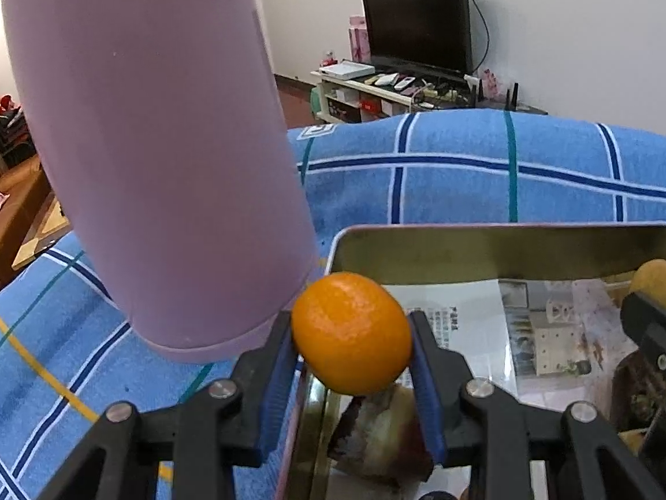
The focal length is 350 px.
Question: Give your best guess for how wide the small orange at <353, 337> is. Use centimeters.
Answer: 3.3 cm

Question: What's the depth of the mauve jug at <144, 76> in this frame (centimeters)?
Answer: 10.0 cm

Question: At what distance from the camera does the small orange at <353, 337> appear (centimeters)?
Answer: 9.6 cm

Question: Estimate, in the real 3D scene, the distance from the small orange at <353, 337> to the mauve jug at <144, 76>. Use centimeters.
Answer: 11.1 cm

